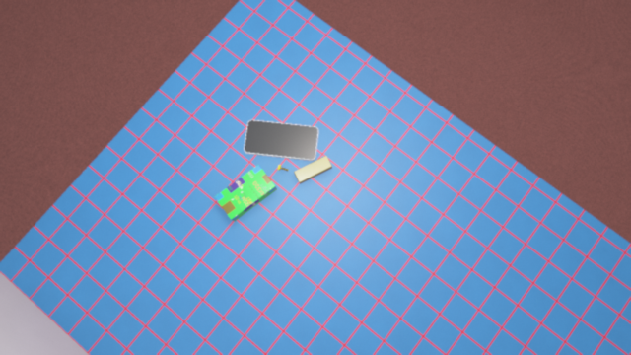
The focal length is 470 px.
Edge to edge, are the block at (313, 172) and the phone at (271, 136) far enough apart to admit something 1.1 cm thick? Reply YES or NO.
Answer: NO.
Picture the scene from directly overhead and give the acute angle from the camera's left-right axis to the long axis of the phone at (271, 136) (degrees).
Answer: 7 degrees.
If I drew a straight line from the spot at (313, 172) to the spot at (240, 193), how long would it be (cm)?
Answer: 15.5 cm.
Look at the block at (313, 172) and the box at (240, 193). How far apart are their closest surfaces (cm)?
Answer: 4.7 cm.
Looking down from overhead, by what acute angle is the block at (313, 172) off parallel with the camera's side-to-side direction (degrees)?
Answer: 27 degrees.
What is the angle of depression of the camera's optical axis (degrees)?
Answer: 79 degrees.
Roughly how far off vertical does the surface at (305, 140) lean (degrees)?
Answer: 90 degrees.
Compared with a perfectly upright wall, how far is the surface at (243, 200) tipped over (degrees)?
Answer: 90 degrees.
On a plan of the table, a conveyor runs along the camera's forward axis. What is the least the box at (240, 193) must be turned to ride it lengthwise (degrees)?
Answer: 57 degrees.
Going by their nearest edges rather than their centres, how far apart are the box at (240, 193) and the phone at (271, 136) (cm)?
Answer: 2.8 cm.
